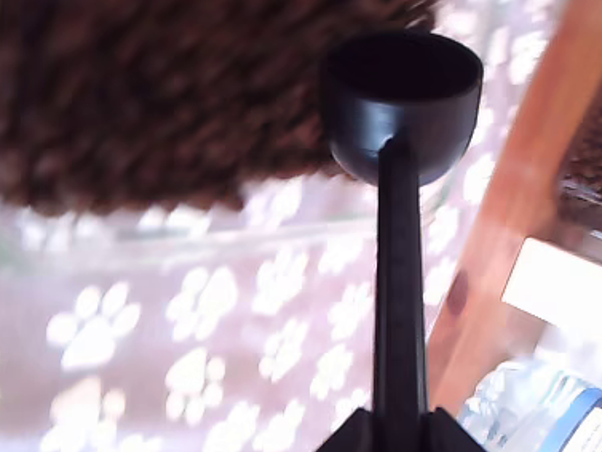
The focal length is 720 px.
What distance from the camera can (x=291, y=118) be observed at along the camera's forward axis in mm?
239

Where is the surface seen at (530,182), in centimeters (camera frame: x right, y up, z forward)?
(16.2, 3.1, 49.9)

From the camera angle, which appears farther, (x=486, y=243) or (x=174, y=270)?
(x=486, y=243)

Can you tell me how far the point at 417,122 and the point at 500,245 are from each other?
337mm

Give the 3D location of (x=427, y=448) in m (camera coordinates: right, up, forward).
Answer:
(0.020, -0.036, 0.114)

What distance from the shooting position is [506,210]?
48.6 cm

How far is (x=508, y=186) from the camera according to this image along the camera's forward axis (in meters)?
0.473

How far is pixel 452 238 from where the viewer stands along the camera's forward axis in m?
0.433

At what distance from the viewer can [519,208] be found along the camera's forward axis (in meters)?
0.501

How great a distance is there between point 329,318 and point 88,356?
0.445ft

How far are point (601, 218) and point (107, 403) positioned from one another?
38.8 cm

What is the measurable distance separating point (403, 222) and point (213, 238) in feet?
0.443

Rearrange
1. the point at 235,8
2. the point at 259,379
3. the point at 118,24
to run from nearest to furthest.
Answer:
1. the point at 118,24
2. the point at 235,8
3. the point at 259,379

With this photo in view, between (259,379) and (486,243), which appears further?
(486,243)

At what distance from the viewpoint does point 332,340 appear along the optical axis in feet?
1.225

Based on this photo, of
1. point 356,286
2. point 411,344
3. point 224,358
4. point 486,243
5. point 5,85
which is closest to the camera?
point 411,344

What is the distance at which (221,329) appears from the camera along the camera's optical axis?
306 millimetres

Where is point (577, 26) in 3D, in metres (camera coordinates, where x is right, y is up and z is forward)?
(0.179, 0.130, 0.463)

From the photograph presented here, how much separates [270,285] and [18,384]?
0.111 m

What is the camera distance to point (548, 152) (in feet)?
1.646

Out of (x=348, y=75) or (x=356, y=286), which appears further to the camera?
(x=356, y=286)

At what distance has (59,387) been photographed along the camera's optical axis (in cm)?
25.5

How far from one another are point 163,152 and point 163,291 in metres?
0.090
